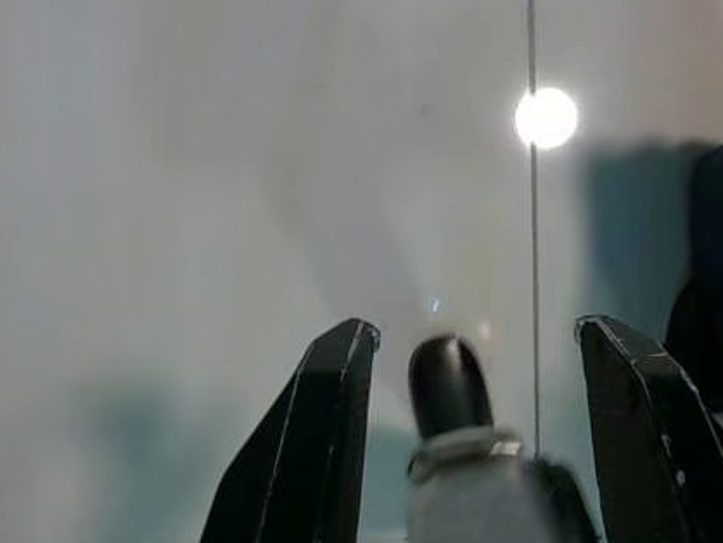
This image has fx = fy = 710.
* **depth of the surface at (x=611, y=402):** 0.09 metres
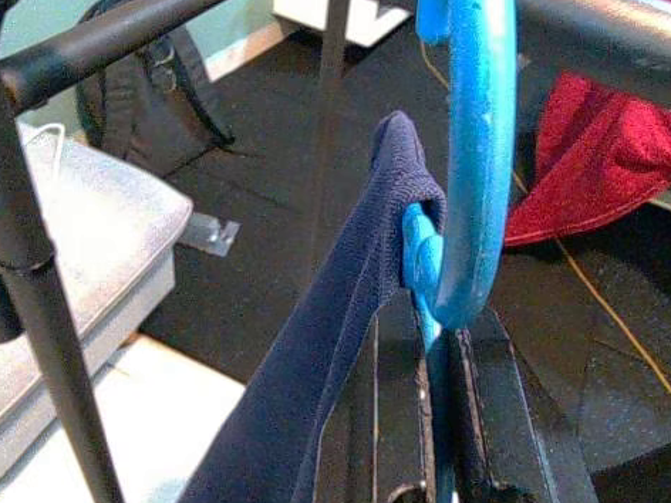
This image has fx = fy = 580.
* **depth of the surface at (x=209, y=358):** 1.10 metres
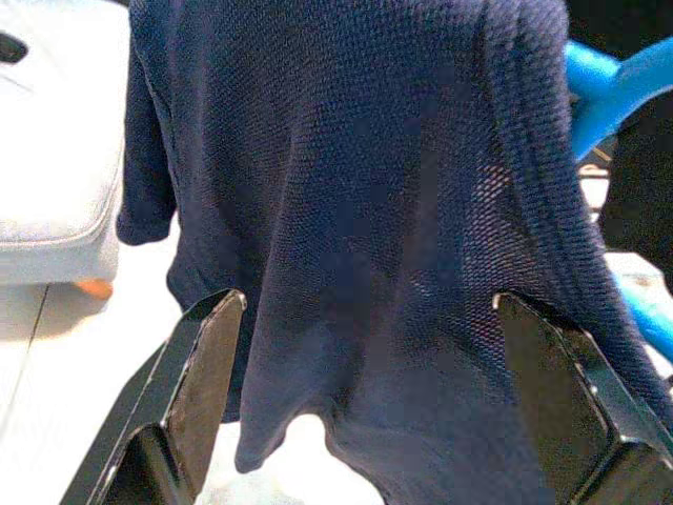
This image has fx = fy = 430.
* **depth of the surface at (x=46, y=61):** 0.66 metres
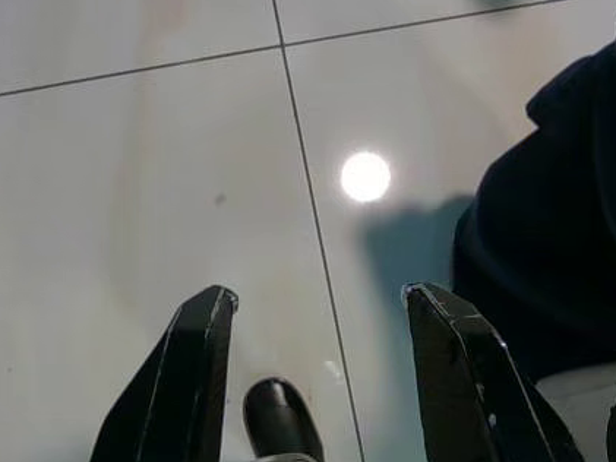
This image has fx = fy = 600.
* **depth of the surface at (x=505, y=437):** 0.07 metres
